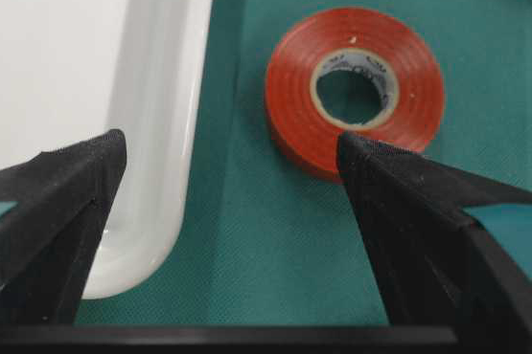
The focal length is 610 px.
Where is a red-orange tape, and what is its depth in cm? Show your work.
Position in the image: (362, 40)
Opposite edges: (268, 119), (433, 57)
Size in the image = √((433 − 268)² + (119 − 57)²) = 176 px
True size ≈ 7.5 cm
Depth = focal length × true size / size in the image = 610 × 7.5 / 176 = 26.0 cm
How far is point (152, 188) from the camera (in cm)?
22.1
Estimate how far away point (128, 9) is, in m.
0.278
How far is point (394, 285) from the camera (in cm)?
12.9
